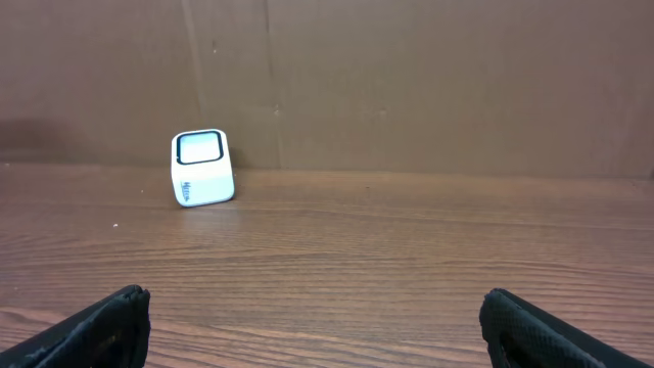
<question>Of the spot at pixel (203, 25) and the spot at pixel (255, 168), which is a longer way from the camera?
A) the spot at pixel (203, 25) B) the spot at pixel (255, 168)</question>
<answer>B)</answer>
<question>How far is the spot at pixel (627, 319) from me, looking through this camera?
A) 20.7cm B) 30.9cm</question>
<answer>B)</answer>
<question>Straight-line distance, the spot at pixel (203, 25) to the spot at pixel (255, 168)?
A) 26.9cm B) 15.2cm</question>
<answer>A)</answer>
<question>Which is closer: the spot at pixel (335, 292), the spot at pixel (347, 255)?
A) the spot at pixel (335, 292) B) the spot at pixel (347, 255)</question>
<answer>A)</answer>
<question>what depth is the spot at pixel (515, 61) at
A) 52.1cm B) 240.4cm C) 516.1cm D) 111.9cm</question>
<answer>A)</answer>
